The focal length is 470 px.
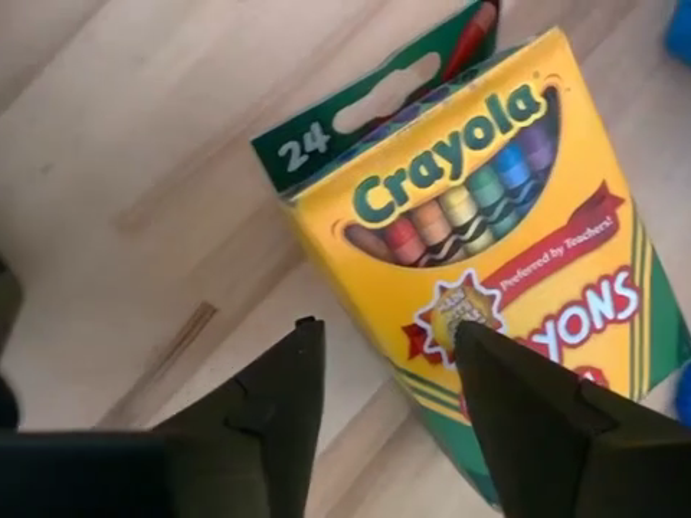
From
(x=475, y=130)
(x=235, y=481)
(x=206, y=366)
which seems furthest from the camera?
(x=206, y=366)

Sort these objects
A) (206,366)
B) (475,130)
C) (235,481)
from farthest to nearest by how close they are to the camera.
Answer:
(206,366) → (475,130) → (235,481)

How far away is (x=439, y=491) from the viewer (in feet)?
0.463

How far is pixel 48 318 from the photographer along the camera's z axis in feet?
0.348

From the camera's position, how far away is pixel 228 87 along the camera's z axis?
107mm

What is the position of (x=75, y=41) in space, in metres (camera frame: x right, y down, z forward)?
(-0.057, -0.046, 0.098)

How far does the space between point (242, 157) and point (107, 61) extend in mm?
34

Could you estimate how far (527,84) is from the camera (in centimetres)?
9.6

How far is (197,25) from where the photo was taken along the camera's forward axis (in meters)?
0.103

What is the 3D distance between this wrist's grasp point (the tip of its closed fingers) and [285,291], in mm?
31

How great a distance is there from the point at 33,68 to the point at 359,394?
108 millimetres

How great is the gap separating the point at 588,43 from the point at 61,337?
15.5 centimetres

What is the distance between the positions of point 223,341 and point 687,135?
150mm

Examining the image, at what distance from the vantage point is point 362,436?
13.1 cm

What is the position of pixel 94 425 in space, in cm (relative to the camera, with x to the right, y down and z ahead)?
(-6.1, 4.0, 11.3)

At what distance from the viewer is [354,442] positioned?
0.131 m

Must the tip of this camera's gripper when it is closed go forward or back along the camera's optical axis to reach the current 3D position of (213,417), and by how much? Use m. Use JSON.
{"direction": "back", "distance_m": 0.046}

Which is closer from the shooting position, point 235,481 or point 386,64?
point 235,481

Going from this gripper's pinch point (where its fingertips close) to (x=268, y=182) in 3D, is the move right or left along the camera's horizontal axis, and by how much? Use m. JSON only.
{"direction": "left", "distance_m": 0.030}

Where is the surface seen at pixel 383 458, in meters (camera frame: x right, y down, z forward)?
(0.011, 0.058, 0.134)

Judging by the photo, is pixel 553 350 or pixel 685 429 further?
pixel 553 350

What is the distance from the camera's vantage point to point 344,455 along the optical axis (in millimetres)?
131

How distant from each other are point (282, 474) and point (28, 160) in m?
0.085

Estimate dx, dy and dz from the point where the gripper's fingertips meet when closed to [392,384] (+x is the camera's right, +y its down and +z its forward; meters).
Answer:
(0.001, 0.015, 0.021)

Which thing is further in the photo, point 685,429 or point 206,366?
point 206,366

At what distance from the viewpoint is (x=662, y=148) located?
13.9cm

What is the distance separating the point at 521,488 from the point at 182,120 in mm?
100
